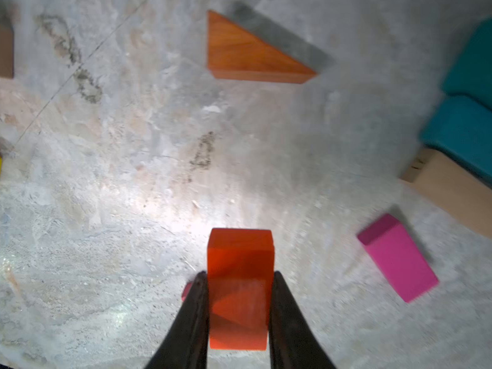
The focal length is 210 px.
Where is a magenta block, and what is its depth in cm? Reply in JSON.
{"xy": [390, 246], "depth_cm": 15.5}
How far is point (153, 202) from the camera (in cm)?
15.6
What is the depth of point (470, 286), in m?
0.175
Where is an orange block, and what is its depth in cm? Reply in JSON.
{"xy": [240, 249], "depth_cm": 7.8}
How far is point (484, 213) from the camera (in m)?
0.151
